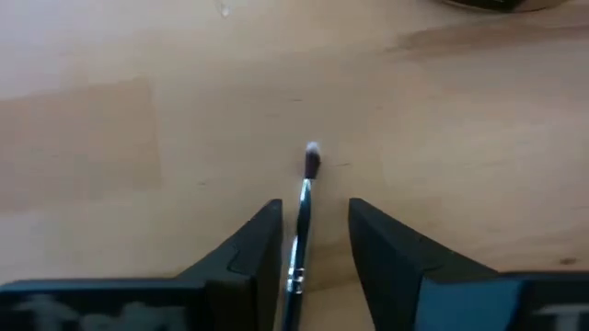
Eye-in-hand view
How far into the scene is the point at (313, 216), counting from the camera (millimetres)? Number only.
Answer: 123
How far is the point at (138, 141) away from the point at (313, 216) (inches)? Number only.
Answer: 3.1
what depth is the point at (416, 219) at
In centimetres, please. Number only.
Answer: 12.5
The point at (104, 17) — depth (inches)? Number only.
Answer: 5.0
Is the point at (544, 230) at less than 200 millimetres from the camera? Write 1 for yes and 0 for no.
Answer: 1
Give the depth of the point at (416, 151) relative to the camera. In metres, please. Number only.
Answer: 0.127
